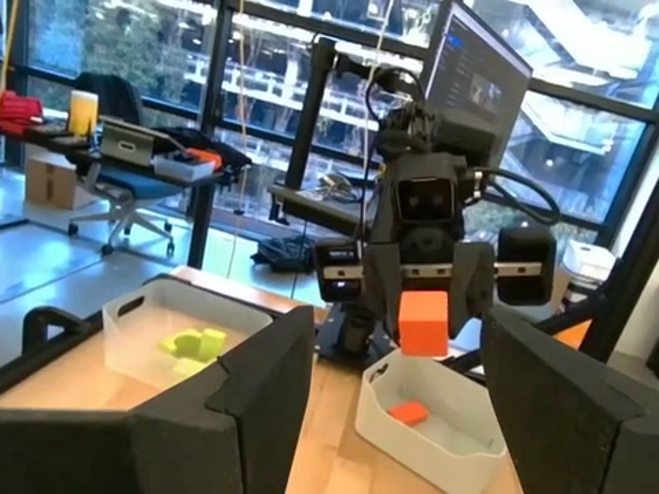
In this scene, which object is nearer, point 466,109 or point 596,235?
point 466,109

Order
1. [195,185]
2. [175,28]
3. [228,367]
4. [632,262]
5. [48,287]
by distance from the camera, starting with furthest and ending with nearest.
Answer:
[175,28] > [48,287] > [195,185] > [632,262] > [228,367]

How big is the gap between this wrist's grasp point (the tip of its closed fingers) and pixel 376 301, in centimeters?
25.2

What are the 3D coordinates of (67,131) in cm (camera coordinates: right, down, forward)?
(-128.2, -57.1, 226.0)

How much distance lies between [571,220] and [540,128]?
758 millimetres

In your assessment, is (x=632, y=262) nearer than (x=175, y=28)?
Yes

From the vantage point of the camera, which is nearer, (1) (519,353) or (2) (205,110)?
(1) (519,353)

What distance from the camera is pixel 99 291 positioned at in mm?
2626

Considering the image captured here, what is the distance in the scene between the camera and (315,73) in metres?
1.18

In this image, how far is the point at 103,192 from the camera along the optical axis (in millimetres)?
3192

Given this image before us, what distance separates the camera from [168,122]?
12.060ft

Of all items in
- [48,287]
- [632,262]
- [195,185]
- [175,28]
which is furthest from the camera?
[175,28]

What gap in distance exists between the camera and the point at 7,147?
12.545 feet

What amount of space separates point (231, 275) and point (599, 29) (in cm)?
306.3

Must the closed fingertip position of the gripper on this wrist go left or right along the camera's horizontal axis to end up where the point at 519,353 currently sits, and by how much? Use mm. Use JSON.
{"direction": "right", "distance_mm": 18}

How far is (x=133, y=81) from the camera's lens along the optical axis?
364.7cm

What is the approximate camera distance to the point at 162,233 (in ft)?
11.20

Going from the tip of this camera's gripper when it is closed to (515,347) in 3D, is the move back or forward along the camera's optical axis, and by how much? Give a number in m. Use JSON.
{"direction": "back", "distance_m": 0.026}

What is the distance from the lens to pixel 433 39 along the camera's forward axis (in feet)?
2.88

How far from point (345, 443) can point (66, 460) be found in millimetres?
593

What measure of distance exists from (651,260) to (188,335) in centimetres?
67.9

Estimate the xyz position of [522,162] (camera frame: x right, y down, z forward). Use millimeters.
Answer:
(1480, -648, 3305)

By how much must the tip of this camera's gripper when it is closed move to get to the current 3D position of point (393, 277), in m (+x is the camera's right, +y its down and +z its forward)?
(0.032, 0.004, 0.231)

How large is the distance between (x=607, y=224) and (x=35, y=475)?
391.5 centimetres

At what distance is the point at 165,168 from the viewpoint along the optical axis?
2075mm

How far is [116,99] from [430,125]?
325.4 centimetres

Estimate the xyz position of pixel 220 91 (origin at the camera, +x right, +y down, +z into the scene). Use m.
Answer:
(-0.847, -1.220, 3.536)
